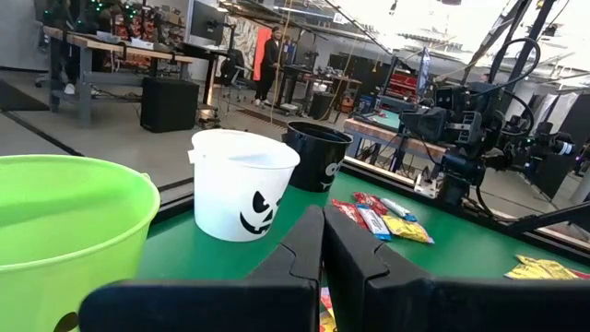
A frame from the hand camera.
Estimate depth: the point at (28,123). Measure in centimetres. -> 275.9 cm
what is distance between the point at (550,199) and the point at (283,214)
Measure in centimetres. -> 553.2 cm
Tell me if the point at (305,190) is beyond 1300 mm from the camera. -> no
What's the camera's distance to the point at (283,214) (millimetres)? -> 498 mm
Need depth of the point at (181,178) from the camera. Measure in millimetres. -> 2455 mm
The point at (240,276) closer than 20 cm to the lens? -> no
